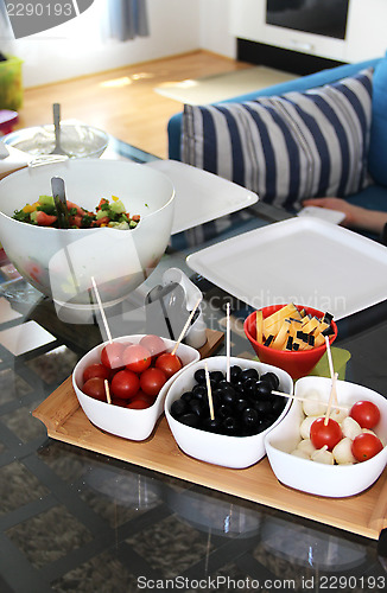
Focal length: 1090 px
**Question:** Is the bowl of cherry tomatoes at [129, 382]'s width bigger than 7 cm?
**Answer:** Yes

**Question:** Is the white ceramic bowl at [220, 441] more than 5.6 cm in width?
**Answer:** Yes

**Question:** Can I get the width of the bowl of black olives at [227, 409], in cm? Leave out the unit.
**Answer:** 12.0

